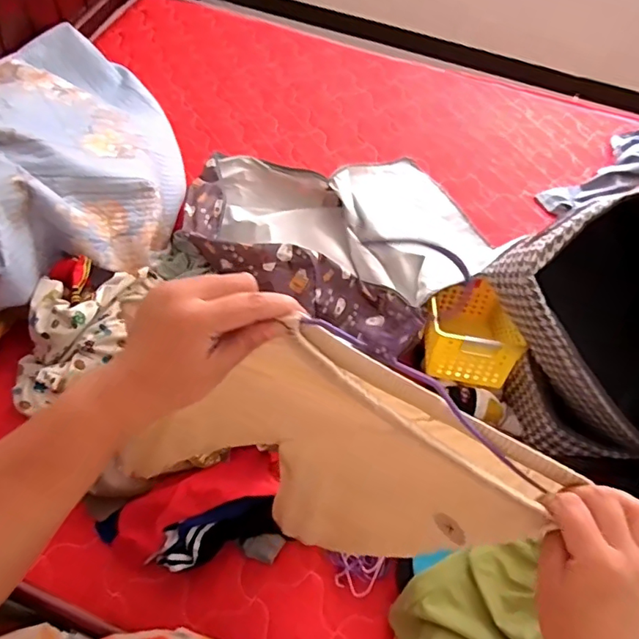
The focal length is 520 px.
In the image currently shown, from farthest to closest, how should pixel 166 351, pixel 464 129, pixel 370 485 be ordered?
1. pixel 464 129
2. pixel 370 485
3. pixel 166 351

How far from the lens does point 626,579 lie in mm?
323

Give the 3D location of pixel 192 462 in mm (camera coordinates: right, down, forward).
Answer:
(-222, 244, 875)

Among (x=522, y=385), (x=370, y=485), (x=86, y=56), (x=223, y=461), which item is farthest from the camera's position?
(x=86, y=56)

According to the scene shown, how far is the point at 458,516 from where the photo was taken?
462 mm

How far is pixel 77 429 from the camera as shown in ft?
1.09

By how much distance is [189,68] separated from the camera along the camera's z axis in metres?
1.57

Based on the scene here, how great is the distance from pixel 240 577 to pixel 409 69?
58.82 inches

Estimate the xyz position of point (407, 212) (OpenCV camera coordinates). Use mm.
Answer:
(219, -273, 1333)

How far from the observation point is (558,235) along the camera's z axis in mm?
865

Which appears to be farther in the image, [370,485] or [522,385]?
[522,385]

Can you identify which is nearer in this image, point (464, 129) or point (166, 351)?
point (166, 351)

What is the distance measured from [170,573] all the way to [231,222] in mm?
766

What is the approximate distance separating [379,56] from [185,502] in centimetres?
144.1

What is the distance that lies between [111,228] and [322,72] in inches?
35.03

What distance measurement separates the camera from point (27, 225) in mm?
990

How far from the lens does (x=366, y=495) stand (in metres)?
0.55

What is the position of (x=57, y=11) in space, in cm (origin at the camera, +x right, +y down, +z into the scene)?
(-74.0, -86.6, 139.4)

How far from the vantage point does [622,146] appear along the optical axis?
58.63 inches

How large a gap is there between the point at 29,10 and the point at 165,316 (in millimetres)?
1452

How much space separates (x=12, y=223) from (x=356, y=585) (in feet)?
3.04

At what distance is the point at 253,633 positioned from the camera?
2.979ft

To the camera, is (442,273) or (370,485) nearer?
(370,485)
